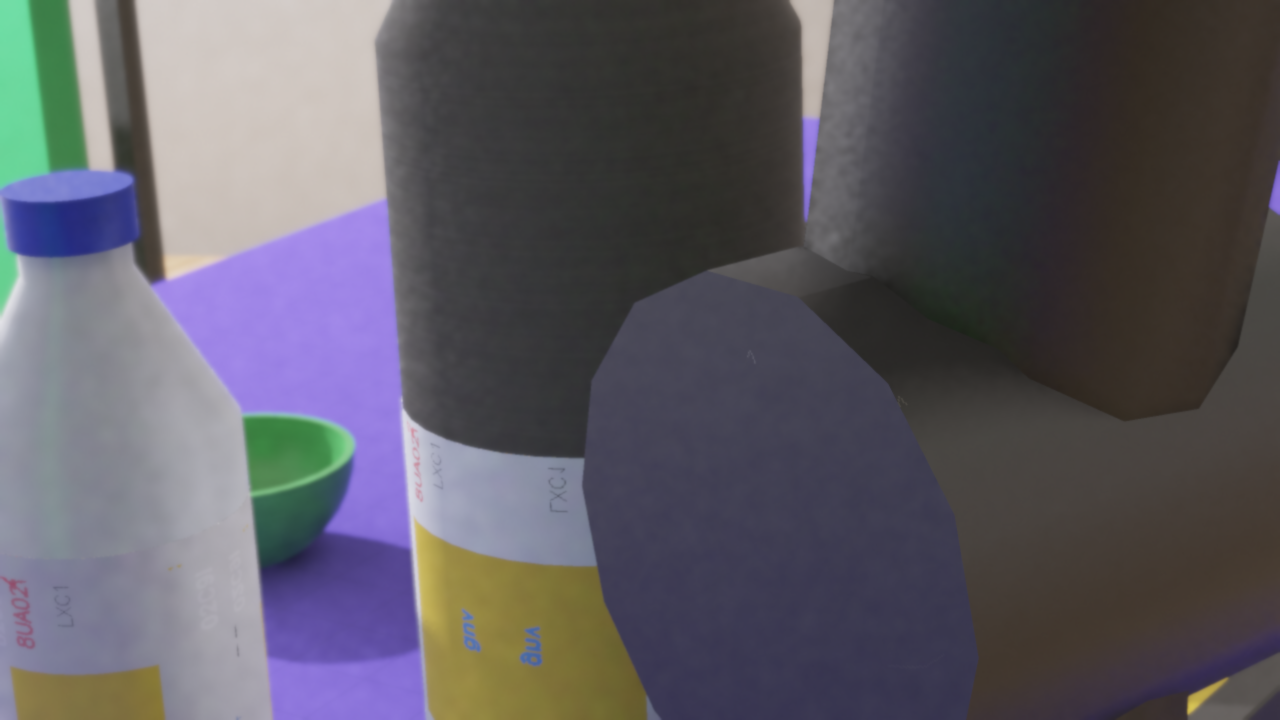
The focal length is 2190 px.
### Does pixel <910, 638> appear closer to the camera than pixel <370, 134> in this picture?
yes

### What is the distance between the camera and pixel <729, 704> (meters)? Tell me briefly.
Pixel <729, 704> has a depth from the camera of 0.373 m.

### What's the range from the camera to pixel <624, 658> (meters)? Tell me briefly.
Pixel <624, 658> has a depth from the camera of 0.448 m.

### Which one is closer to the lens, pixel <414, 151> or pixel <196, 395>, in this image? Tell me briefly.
Checking pixel <414, 151> against pixel <196, 395>, the one with less depth is pixel <414, 151>.

